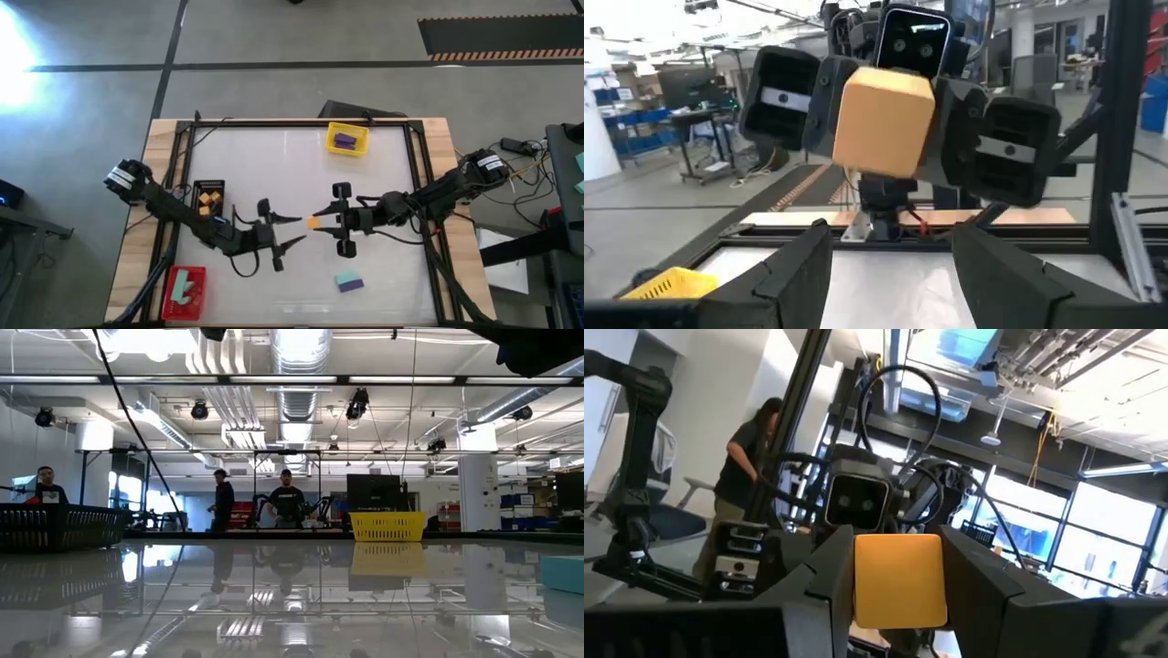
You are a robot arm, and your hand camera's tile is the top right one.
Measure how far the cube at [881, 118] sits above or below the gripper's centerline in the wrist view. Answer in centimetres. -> 3.8 cm up.
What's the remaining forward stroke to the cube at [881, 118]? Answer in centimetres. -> Around 0.9 cm.
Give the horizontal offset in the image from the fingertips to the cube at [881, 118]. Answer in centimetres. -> 0.4 cm left.
